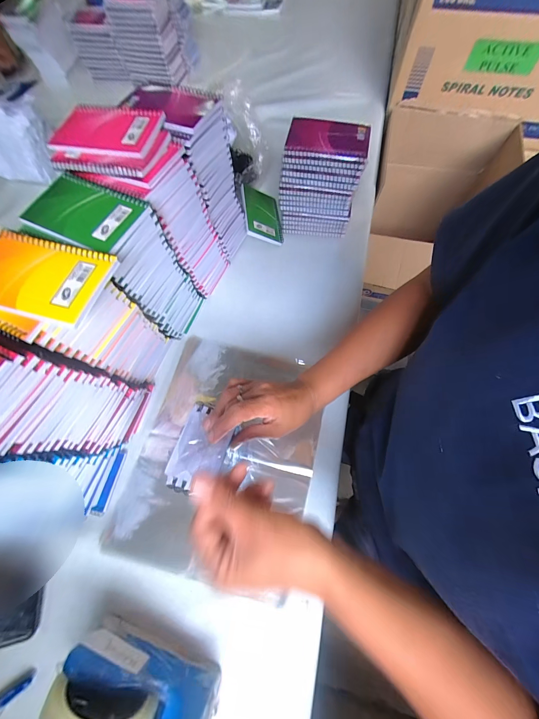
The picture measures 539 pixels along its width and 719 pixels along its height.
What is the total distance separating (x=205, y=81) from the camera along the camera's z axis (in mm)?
896

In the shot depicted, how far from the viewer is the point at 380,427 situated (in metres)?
0.340

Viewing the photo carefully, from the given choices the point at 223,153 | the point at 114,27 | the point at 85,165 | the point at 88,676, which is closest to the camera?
the point at 88,676

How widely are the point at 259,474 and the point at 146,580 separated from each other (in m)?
0.196

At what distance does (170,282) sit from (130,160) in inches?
5.97

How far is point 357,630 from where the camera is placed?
195mm

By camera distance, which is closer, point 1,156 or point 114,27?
point 1,156

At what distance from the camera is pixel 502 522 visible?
0.552ft

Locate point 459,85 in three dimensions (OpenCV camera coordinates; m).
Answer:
(0.435, -0.626, 0.647)

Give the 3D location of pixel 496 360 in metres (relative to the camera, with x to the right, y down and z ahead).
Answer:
(0.150, 0.001, 0.187)

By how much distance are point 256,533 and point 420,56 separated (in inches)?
37.06

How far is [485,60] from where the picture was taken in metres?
0.603

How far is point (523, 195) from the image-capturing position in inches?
8.33

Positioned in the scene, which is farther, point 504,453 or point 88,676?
point 88,676

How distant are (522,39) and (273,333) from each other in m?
0.781

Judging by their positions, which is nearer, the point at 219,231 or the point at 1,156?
the point at 219,231

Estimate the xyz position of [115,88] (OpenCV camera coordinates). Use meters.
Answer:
(-0.467, -0.823, 0.859)

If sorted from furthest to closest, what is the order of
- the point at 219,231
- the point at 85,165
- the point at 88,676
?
1. the point at 219,231
2. the point at 85,165
3. the point at 88,676

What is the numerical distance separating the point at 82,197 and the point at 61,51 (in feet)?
2.946

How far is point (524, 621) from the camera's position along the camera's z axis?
15.8 centimetres

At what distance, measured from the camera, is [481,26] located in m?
0.563

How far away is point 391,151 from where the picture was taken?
0.783 meters

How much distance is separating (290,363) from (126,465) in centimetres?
30.5
